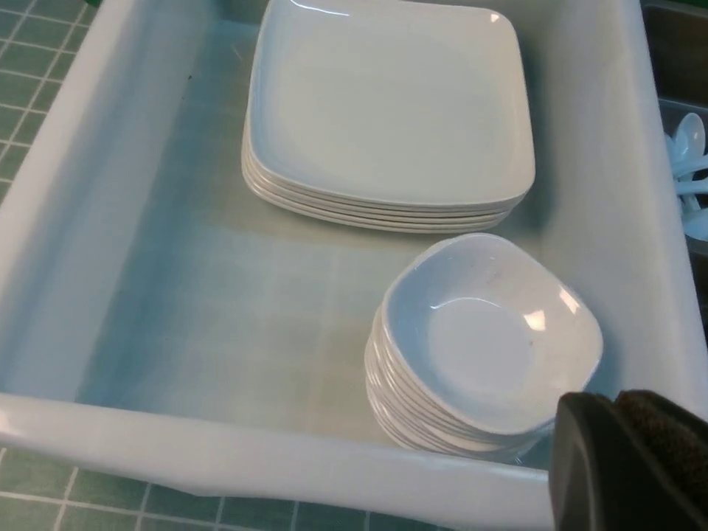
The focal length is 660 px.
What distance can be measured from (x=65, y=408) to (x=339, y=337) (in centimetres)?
23.1

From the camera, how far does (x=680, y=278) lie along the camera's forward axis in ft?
1.325

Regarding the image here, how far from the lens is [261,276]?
52.3cm

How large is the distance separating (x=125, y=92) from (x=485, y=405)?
0.322m

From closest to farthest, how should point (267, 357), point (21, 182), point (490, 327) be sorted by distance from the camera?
point (21, 182) → point (490, 327) → point (267, 357)

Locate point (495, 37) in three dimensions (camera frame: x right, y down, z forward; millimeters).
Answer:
(129, -209, 616)

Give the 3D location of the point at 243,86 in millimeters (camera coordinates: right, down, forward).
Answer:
(-104, -169, 632)

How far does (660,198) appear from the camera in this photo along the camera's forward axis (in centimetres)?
43.6

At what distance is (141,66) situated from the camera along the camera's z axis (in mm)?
492

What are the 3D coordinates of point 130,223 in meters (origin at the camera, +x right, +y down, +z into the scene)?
(-0.173, -0.032, 0.517)

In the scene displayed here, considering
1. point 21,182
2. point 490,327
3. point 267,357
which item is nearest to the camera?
point 21,182

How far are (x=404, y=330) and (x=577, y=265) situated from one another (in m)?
0.181

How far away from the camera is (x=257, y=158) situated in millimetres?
504

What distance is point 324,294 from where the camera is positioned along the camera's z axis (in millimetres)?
522

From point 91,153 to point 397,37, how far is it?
12.27 inches

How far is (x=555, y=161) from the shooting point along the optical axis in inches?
23.09

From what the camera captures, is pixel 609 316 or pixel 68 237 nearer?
pixel 68 237

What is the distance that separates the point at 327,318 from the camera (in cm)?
51.1

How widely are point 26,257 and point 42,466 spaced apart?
0.490 ft

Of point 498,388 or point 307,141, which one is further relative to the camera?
point 307,141

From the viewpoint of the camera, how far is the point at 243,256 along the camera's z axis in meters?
0.531

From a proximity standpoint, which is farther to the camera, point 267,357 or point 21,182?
point 267,357

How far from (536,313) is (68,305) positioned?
296 millimetres
